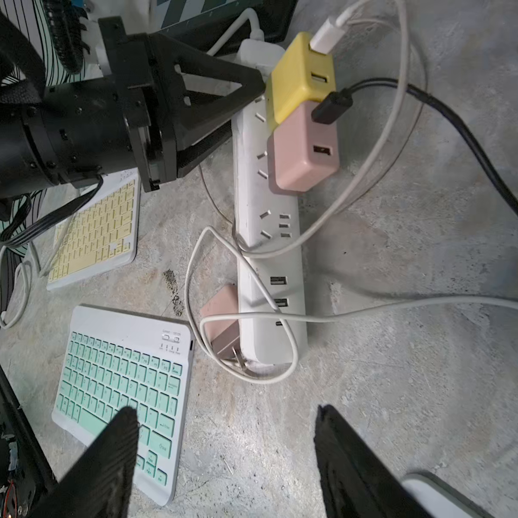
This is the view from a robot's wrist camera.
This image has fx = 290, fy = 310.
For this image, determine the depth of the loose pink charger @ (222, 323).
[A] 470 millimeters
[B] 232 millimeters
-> [B] 232 millimeters
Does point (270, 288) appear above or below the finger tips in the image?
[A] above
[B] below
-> [A] above
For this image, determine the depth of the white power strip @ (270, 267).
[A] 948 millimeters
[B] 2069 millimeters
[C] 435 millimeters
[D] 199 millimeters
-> [D] 199 millimeters
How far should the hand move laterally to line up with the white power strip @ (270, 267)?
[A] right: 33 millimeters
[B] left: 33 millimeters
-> [A] right: 33 millimeters
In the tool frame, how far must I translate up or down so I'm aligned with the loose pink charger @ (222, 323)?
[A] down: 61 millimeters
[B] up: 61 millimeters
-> [A] down: 61 millimeters
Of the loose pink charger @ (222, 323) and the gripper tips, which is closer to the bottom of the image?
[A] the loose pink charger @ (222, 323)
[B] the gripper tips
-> [B] the gripper tips
